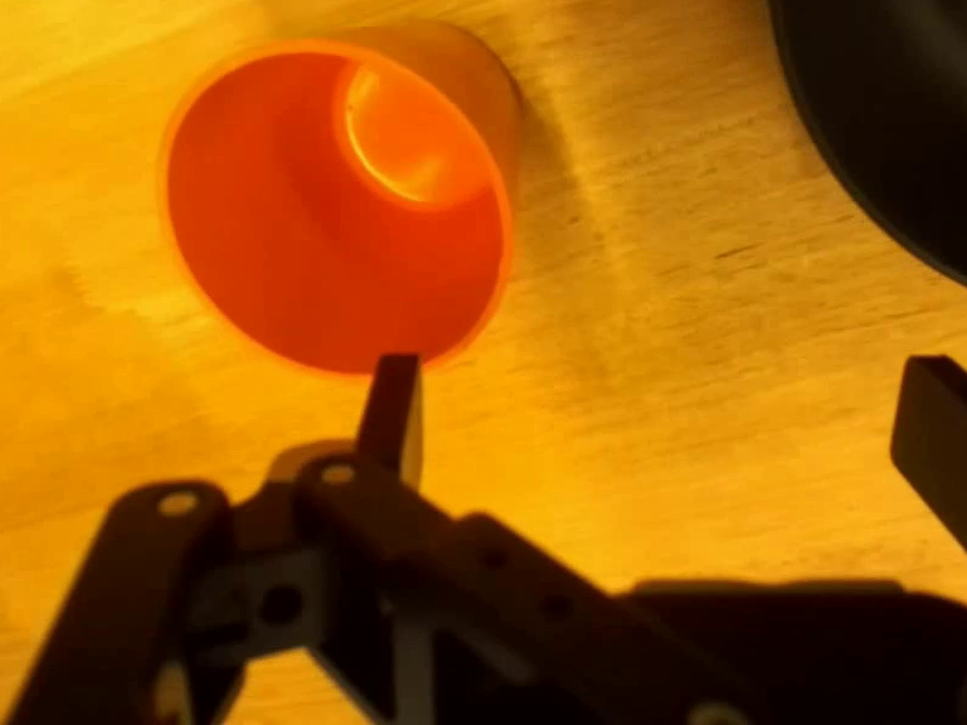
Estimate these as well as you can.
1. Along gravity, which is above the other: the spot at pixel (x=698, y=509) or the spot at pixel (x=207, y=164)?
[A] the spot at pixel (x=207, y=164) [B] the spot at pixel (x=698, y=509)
A
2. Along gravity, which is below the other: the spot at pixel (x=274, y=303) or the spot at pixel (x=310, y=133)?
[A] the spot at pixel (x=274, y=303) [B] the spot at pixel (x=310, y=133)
B
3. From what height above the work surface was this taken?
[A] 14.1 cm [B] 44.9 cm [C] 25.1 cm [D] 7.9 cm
C
